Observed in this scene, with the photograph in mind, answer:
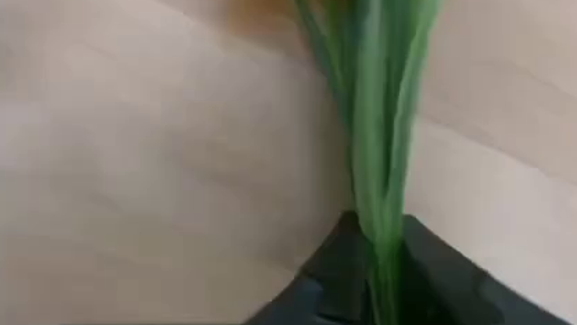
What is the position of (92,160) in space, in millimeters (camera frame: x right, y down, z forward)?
(-38, 0, 94)

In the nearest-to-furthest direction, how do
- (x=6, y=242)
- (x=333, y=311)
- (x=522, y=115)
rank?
(x=333, y=311), (x=6, y=242), (x=522, y=115)

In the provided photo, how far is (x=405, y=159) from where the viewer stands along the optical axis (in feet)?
0.325

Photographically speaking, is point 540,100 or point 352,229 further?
point 540,100

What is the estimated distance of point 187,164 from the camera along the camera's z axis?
0.319 ft

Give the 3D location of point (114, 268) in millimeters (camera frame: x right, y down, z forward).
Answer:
(-35, 21, 95)

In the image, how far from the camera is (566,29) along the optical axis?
0.116m

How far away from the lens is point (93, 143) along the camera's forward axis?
3.69 inches

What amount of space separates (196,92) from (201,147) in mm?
12

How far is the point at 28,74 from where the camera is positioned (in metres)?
0.091

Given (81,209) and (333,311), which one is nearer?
(333,311)

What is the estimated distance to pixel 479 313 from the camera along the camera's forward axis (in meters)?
0.059

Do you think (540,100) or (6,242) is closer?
(6,242)

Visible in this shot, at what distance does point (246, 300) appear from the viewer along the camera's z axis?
3.94 inches

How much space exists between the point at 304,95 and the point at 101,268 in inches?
2.17

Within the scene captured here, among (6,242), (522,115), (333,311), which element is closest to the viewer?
(333,311)

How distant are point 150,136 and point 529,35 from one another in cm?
9.9

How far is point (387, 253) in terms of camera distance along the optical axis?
9.6 centimetres

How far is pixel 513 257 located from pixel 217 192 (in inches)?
3.11

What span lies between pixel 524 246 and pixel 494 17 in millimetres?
62

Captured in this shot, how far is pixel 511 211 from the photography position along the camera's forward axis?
11.3 cm

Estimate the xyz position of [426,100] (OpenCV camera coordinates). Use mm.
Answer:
(34, -15, 108)
